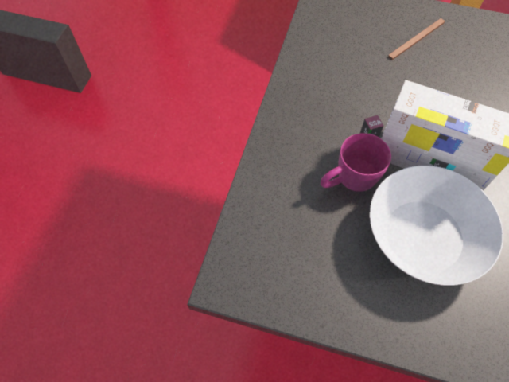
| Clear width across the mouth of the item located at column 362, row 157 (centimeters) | 7 centimeters |
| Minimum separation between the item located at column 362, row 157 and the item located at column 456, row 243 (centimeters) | 1 centimeter |
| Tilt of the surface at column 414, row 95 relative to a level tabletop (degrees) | 0 degrees |
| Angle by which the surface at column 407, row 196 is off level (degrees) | 48 degrees |
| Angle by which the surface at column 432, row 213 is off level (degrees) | 0 degrees |
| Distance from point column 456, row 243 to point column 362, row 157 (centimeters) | 19 centimeters |
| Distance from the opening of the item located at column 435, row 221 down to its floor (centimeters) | 5 centimeters |
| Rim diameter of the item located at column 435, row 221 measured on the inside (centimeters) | 18 centimeters |
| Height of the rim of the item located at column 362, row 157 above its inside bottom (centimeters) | 6 centimeters |
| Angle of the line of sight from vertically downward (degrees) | 28 degrees |
